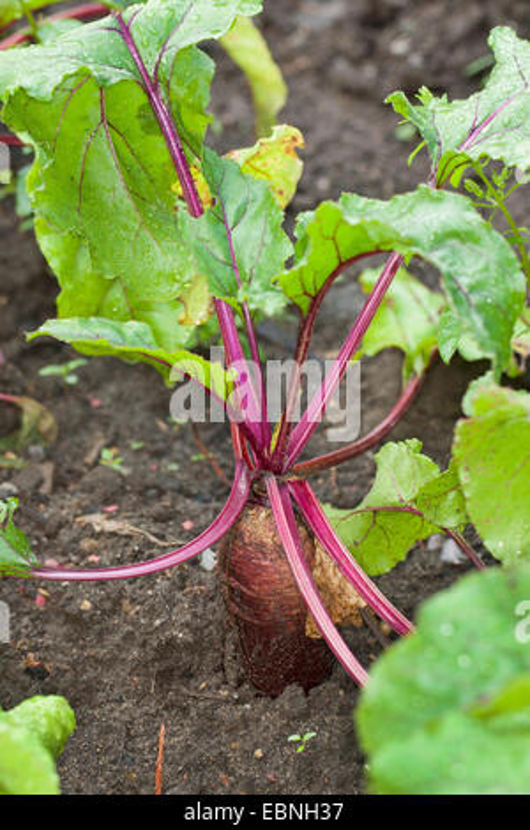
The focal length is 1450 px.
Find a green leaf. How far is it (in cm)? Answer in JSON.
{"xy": [430, 239], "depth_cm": 65.6}
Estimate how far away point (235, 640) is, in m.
0.80
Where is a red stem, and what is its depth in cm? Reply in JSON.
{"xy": [304, 352], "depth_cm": 74.6}
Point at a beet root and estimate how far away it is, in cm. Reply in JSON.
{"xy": [269, 606], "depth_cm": 76.8}
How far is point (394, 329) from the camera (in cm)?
96.7
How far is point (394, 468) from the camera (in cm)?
78.0
